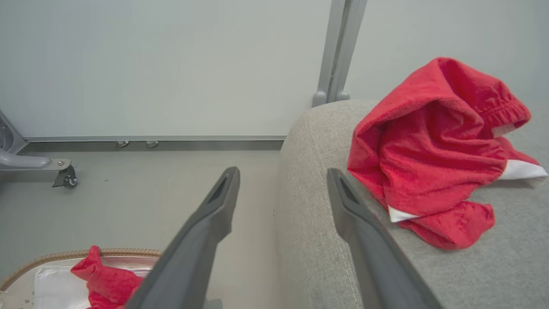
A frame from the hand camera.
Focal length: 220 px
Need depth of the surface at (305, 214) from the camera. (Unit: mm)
About 256 mm from the camera.
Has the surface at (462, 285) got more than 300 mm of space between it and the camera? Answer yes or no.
No
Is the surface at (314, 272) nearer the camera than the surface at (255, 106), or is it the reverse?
I'd say the surface at (314, 272).
